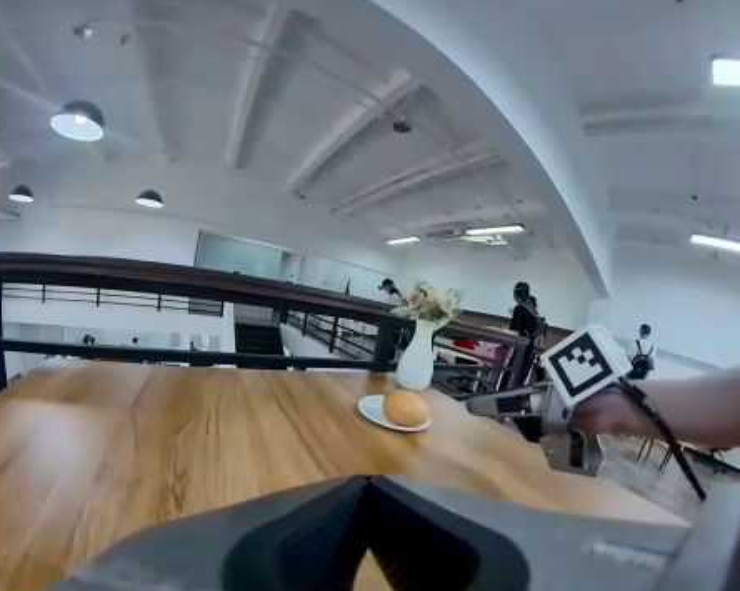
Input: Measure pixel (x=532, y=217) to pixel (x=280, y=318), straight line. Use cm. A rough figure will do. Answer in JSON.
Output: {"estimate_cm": 554}
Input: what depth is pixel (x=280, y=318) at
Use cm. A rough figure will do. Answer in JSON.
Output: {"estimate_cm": 568}
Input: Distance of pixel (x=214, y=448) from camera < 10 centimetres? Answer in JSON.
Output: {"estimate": false}
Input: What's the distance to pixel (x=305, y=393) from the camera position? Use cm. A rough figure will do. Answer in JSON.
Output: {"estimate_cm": 50}
